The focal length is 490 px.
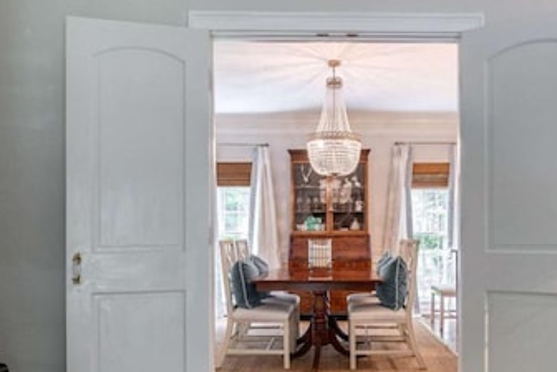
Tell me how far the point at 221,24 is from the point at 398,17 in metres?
0.90

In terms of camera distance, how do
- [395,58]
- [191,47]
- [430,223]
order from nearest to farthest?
[191,47] → [395,58] → [430,223]

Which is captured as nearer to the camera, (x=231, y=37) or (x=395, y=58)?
(x=231, y=37)

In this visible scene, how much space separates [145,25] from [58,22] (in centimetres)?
50

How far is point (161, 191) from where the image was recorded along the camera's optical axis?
8.07 feet

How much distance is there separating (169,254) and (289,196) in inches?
169

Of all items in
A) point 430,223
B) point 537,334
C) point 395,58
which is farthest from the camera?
point 430,223

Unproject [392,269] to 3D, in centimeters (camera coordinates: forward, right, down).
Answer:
(397, 95, 70)

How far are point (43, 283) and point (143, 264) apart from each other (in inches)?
22.9

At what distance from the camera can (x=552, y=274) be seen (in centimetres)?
213

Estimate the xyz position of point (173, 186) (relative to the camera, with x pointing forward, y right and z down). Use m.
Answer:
(2.46, -0.50, 0.01)

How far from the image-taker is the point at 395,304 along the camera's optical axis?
3903mm

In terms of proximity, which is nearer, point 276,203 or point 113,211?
point 113,211

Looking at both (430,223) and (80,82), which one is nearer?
(80,82)

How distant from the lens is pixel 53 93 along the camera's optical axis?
267 cm

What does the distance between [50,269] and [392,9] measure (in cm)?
218

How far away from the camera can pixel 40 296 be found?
2594 mm

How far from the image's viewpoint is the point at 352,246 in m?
6.40

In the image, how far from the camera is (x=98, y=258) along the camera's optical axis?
2.40 metres

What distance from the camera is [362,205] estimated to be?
6548 mm

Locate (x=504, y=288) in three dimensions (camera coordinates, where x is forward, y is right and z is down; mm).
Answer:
(2230, 1078, 485)

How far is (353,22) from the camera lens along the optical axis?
8.37 feet

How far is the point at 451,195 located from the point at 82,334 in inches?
216
